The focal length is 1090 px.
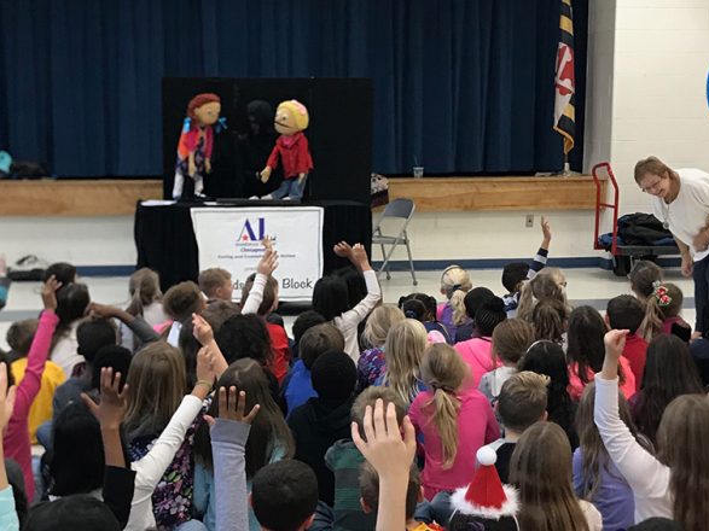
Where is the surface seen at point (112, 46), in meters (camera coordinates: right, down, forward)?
(-2.42, -2.20, 10.77)

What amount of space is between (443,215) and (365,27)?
2089 millimetres

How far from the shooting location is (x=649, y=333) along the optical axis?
4.71 meters

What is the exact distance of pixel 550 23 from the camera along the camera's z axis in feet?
38.2

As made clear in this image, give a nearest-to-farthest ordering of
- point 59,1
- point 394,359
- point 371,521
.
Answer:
point 371,521
point 394,359
point 59,1

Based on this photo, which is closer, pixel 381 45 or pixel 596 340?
pixel 596 340

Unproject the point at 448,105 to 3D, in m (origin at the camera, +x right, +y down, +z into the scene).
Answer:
(0.97, -1.65, 11.38)

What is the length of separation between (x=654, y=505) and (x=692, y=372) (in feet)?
2.34

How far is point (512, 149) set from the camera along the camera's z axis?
38.6 ft

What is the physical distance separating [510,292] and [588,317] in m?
2.11

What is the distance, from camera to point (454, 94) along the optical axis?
1144 centimetres

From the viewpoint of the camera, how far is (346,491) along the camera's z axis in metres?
2.91

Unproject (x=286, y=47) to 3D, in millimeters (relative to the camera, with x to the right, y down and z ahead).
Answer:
(-691, -2227, 11121)

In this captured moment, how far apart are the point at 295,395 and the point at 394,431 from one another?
1736 millimetres

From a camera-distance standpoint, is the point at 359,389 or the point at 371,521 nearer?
the point at 371,521

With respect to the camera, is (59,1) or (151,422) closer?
(151,422)

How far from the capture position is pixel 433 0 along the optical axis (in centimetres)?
1130

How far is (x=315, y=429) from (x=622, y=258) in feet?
26.3

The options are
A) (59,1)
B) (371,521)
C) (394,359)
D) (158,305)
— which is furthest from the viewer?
(59,1)

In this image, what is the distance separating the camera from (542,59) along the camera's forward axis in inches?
460

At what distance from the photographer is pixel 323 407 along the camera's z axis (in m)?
3.29

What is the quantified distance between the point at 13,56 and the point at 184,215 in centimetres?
370

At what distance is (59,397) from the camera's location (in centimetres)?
371
